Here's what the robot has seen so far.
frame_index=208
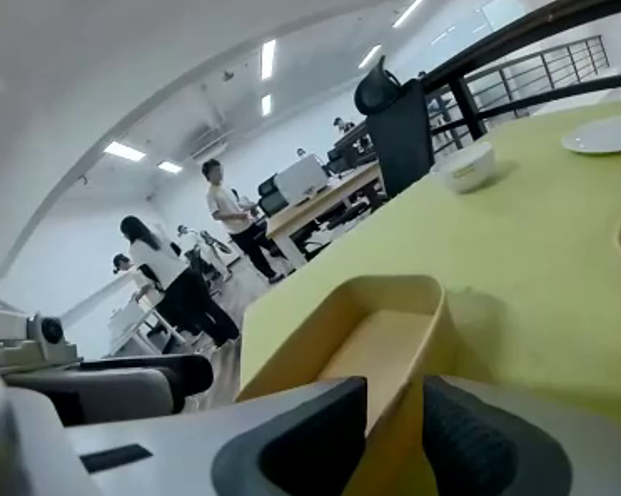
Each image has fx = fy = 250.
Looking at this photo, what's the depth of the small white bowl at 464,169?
around 27 centimetres
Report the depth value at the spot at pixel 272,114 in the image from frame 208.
around 519 centimetres
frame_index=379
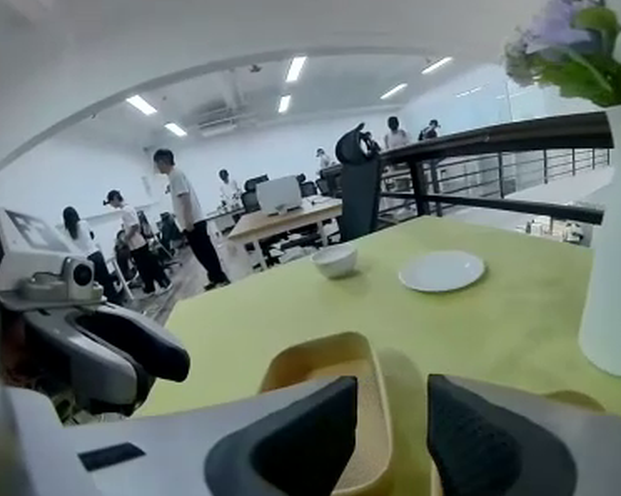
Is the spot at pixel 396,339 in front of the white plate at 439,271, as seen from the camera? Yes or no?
yes
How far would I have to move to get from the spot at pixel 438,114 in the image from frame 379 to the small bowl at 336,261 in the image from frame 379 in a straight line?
around 526 centimetres
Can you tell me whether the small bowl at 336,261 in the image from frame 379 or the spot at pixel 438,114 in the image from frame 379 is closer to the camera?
the small bowl at 336,261 in the image from frame 379
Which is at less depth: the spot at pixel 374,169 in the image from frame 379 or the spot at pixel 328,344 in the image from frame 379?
the spot at pixel 328,344 in the image from frame 379
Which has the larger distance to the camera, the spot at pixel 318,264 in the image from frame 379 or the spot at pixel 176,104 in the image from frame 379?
the spot at pixel 176,104 in the image from frame 379
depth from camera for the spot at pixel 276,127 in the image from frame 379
around 508 centimetres
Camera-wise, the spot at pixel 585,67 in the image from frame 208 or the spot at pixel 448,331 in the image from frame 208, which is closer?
the spot at pixel 448,331 in the image from frame 208
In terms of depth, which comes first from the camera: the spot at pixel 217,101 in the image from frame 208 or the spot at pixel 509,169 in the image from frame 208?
the spot at pixel 509,169 in the image from frame 208
